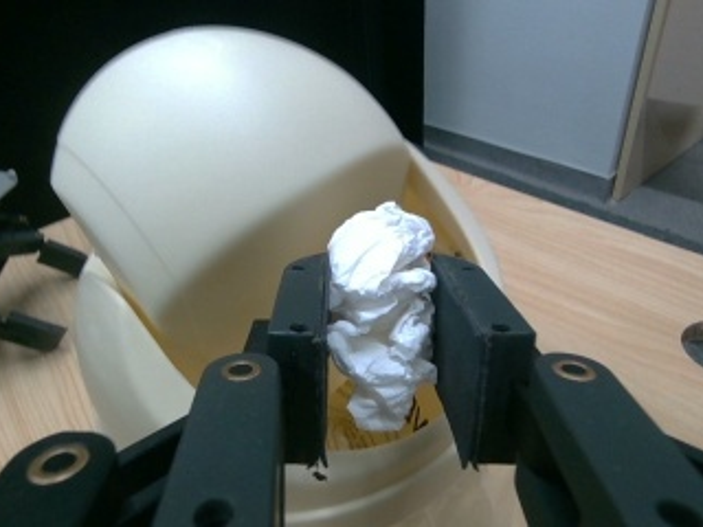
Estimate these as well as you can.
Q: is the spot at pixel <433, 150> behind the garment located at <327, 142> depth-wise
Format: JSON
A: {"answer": null}
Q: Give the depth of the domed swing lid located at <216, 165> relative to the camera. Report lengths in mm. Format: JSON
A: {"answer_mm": 109}
